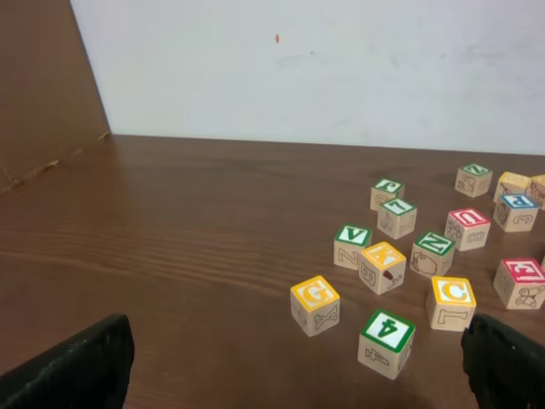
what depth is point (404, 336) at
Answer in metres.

I'd estimate 0.250 metres.

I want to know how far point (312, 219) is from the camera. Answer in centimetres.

Roughly 43.3 centimetres from the viewpoint.

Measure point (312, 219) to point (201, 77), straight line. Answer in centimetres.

Straight line: 34.8 centimetres.

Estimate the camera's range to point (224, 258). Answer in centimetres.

That's 38.6 centimetres.

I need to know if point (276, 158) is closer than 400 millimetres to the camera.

nope

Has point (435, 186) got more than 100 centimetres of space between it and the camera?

nope

